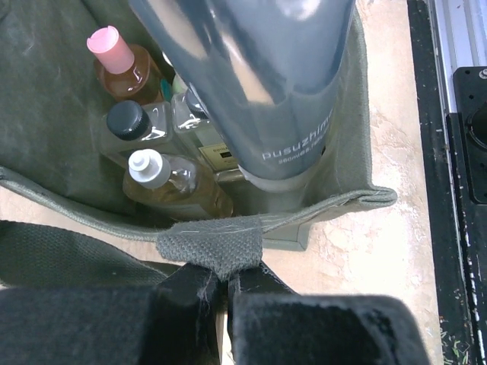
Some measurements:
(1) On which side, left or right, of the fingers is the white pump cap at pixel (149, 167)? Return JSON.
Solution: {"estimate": "left"}
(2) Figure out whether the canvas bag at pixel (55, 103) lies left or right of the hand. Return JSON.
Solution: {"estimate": "left"}
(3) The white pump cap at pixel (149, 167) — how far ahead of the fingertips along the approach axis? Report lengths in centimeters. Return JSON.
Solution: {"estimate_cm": 9.1}
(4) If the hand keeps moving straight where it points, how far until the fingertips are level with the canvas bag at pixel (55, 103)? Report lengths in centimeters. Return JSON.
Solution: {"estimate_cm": 14.8}
